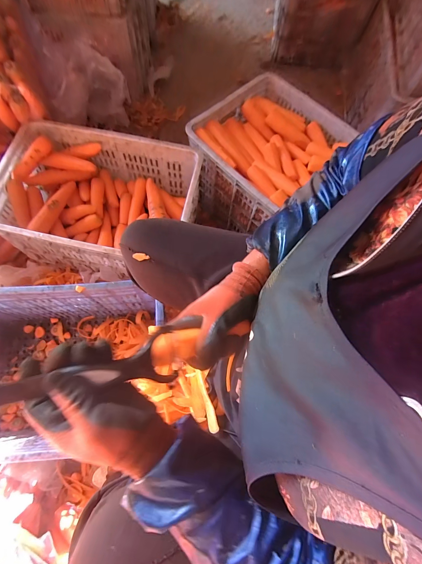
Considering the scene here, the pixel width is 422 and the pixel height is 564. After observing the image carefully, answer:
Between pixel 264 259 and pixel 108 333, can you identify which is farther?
pixel 108 333

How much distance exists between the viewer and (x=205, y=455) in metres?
0.261

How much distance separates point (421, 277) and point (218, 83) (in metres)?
1.622

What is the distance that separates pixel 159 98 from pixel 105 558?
1578 millimetres

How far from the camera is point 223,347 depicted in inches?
11.50

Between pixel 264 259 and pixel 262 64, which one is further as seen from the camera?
pixel 262 64

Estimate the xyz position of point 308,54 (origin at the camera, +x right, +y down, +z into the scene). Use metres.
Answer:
(0.465, -1.098, 1.387)

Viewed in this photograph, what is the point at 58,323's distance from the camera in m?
0.799

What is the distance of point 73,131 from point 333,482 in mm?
987

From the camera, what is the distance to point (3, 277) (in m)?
0.772

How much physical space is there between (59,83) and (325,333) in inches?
46.19

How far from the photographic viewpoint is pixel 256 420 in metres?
0.225

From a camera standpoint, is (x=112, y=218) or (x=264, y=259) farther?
(x=112, y=218)

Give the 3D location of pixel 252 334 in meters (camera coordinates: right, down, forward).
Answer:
(0.042, 0.055, 0.263)

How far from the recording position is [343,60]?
1.337 metres

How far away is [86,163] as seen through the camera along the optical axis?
0.790 m

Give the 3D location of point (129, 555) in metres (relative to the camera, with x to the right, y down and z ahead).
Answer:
(-0.091, 0.304, 0.260)

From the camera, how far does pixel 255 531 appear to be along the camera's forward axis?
216 mm

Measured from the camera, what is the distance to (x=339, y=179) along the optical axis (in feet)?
1.064

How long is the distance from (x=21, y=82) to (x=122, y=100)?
1.535ft

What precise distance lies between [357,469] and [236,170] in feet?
2.433

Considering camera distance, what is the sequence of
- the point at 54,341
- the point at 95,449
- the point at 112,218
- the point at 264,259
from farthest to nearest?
the point at 112,218
the point at 54,341
the point at 264,259
the point at 95,449

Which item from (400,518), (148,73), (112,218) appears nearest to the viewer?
(400,518)
